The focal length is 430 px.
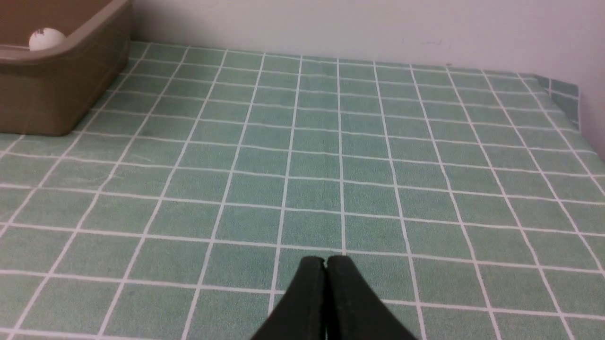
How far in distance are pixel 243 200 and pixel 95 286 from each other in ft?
0.400

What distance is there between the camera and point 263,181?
0.371m

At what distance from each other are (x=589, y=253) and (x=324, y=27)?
0.390 meters

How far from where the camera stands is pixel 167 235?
0.315 meters

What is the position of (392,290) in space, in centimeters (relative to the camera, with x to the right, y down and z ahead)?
(5.5, 7.7, 29.4)

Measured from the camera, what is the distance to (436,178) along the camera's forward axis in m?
0.395

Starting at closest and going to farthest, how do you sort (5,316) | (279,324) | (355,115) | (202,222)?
(279,324)
(5,316)
(202,222)
(355,115)

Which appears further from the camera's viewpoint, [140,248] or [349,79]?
[349,79]

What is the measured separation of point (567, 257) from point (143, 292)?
31.0 centimetres

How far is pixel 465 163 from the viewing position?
1.372 ft

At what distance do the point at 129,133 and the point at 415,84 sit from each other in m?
0.339

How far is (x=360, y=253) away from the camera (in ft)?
1.042

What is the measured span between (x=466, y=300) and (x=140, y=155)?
0.963ft

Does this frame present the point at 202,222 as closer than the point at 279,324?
No

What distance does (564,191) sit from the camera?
397mm

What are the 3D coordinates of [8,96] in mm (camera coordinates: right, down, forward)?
(-251, -67, 354)

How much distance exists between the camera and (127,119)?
42.7 centimetres

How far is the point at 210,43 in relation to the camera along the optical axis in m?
0.570

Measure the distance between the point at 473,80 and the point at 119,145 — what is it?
433mm

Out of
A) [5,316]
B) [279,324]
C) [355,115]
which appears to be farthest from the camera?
[355,115]

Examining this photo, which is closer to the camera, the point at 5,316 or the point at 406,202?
the point at 5,316

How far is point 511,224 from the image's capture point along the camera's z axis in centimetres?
35.6

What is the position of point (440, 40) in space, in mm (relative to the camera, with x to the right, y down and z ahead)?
(169, -180, 565)
